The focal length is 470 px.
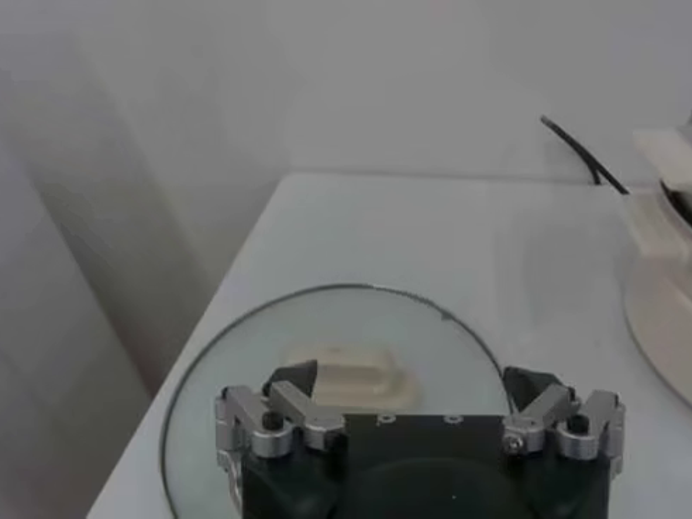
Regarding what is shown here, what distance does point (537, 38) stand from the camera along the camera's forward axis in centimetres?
52.3

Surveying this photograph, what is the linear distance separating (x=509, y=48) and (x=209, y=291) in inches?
25.12

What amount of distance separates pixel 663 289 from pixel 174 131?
641mm

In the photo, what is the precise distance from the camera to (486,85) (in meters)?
0.567

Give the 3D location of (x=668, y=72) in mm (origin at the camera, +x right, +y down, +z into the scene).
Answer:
(385, -223, 517)

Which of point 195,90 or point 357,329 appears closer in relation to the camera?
point 357,329

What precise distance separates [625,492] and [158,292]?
812 millimetres

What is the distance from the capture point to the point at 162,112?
67.4 centimetres

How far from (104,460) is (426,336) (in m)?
0.639

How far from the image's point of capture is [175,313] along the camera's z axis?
93.5 centimetres

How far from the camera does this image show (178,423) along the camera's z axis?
0.385 metres

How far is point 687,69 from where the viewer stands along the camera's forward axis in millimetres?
512

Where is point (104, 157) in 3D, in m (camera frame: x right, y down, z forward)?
(-0.364, -0.155, 0.736)

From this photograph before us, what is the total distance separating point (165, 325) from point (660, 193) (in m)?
0.884

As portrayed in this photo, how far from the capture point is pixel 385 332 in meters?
0.439

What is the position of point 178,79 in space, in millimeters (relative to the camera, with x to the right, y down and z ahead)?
(-222, -240, 640)

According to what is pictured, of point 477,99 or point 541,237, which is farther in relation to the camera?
point 477,99

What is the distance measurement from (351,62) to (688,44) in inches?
15.57

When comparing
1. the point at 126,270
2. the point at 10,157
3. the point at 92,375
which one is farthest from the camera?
the point at 126,270

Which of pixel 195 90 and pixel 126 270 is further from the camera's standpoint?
pixel 126 270

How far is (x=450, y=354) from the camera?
0.416 meters

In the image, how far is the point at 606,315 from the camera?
17.39 inches

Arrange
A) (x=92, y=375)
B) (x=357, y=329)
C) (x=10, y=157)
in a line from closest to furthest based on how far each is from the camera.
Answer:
(x=357, y=329) → (x=10, y=157) → (x=92, y=375)
